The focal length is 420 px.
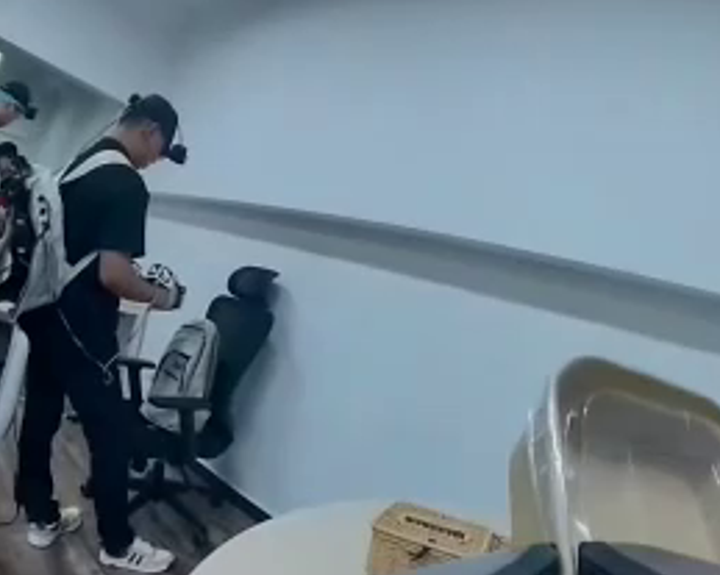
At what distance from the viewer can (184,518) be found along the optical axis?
1.726 m

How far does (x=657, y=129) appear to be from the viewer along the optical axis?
3.422 feet

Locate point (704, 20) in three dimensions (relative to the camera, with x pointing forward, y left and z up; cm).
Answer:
(100.9, -105.1, 100.4)

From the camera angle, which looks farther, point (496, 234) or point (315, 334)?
point (315, 334)

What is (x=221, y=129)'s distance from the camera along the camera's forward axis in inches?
98.47

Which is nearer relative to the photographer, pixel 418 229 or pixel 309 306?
pixel 418 229

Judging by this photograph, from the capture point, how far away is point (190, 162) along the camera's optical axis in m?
2.629

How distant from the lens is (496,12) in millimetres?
1538

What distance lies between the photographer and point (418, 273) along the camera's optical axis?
1.608 meters

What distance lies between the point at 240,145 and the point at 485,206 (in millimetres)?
1492

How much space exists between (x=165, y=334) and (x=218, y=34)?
6.459 feet

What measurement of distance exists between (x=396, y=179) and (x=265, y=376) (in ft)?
3.494

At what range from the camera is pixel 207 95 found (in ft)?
8.937

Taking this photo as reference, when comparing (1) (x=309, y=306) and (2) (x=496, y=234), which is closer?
(2) (x=496, y=234)

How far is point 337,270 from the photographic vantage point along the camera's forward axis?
1862 millimetres

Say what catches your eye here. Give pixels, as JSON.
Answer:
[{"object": "container", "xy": [651, 479]}]

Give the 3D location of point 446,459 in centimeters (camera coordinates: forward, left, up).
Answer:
(139.4, -27.1, -60.5)

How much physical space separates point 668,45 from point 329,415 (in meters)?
1.888
